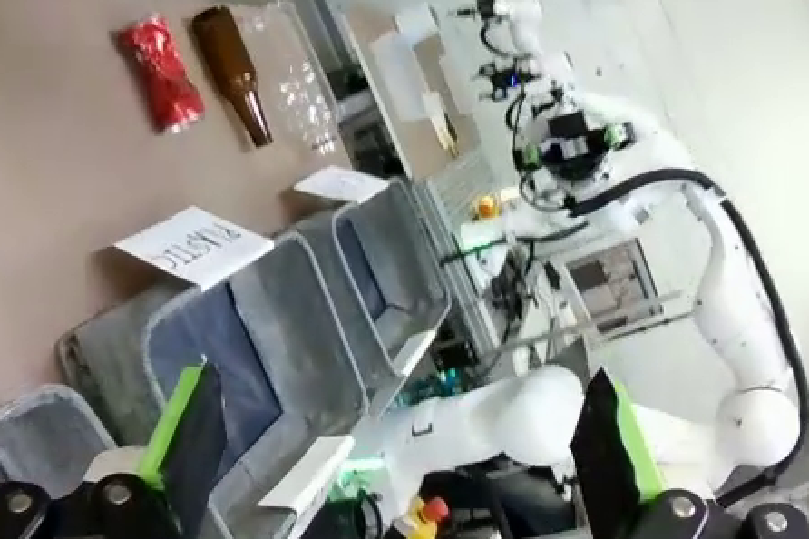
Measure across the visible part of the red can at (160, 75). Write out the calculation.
Physical size ≈ 4.9 cm
Edge pixels: (142, 84), (183, 65)
Size in the image = √((183 - 142)² + (84 - 65)²) = 45 px
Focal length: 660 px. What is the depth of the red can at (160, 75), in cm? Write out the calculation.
Distance = focal length × physical size / size in the image = 660 × 4.9 / 45 = 71.9 cm
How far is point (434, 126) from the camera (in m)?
2.036
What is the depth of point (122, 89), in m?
0.651
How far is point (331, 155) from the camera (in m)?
1.002
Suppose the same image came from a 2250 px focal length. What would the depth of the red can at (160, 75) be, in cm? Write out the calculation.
Distance = focal length × physical size / size in the image = 2250 × 4.9 / 45 = 245.0 cm
